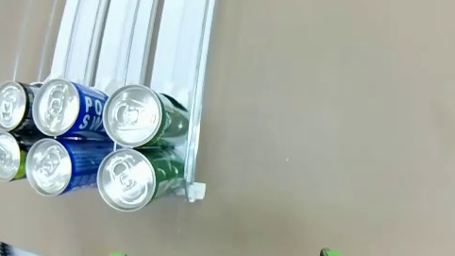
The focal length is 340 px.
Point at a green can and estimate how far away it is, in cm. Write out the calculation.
Location: (143, 118)
Opposite edges: (146, 87), (146, 146)
Span in pixels = 146 − 87 = 59 px
True span ≈ 4.8 cm
Distance from the camera = focal length × true span / span in pixels = 340 × 4.8 / 59 = 27.7 cm
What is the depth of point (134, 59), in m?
0.406
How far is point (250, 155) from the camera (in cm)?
40.5
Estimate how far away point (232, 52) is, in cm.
40.4
